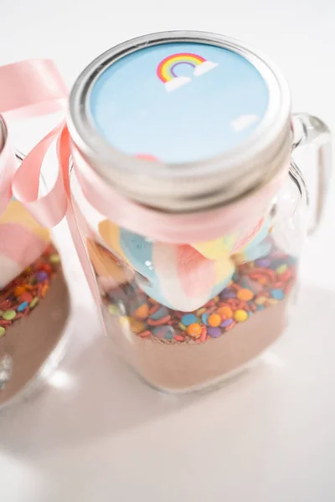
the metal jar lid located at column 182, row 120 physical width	73 mm.
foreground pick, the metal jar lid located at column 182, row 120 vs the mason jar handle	The metal jar lid.
